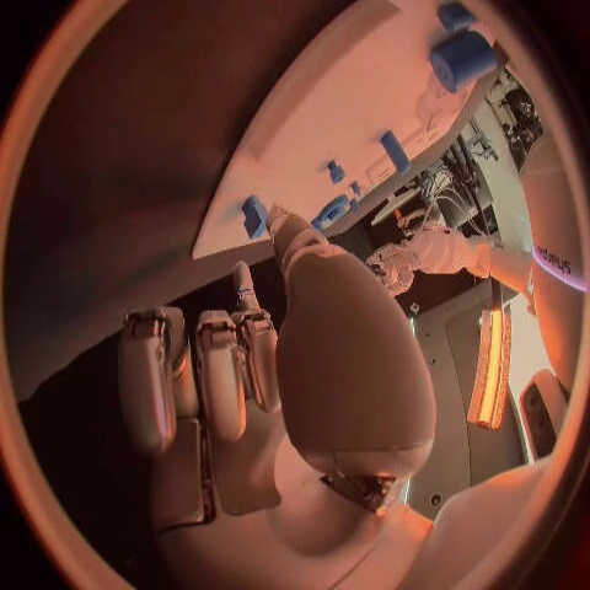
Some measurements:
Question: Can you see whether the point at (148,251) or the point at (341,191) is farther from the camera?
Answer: point at (341,191)

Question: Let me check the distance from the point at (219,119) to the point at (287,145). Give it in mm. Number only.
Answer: 41

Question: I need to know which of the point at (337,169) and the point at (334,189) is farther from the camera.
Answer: point at (334,189)

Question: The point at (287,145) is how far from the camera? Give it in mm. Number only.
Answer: 84

